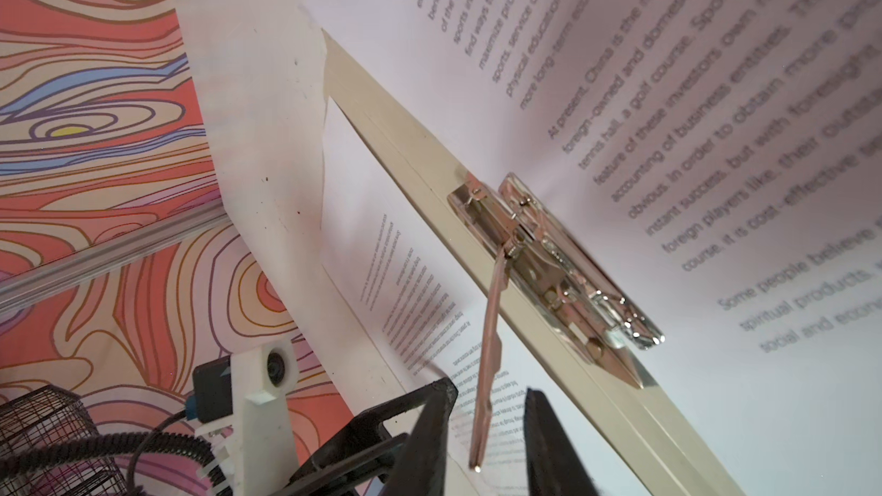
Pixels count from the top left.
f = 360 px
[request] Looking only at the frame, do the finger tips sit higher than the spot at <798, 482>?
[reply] Yes
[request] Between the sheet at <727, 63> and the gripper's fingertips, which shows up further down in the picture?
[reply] The gripper's fingertips
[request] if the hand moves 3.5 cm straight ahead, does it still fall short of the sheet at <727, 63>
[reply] No
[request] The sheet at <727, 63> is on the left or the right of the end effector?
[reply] Right
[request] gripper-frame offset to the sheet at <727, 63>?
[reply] Right: 5.5 cm, up: 7.8 cm, forward: 2.2 cm
